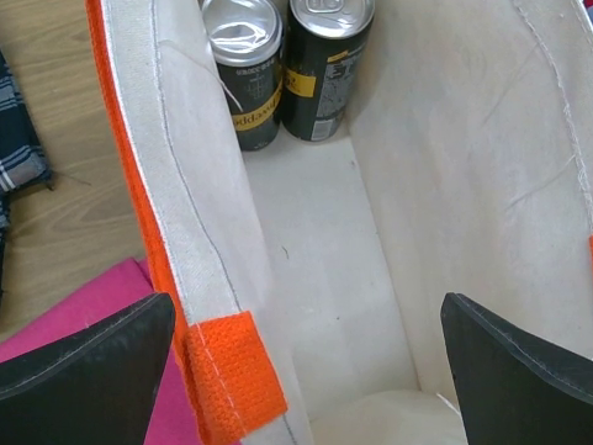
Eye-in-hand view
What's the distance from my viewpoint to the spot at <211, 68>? Approx. 9.7 in
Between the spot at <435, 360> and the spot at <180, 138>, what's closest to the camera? The spot at <180, 138>
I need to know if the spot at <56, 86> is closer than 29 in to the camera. Yes
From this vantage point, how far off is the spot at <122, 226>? Approx. 16.1 in
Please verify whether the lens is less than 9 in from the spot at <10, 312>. No
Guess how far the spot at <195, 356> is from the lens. Approx. 6.0 in
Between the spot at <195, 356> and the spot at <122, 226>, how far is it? Approx. 11.0 in
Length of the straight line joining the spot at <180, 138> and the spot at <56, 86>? Approx. 11.6 in
